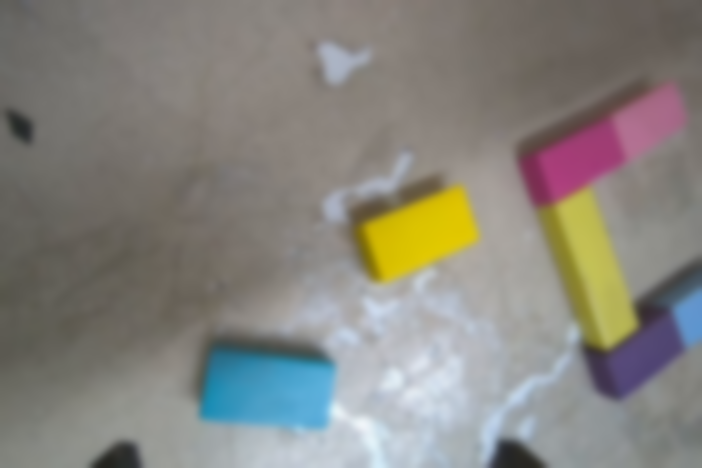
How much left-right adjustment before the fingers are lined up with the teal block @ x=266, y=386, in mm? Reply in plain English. Just about 25 millimetres left.
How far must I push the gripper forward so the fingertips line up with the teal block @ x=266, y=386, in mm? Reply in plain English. 63 millimetres along the approach axis.
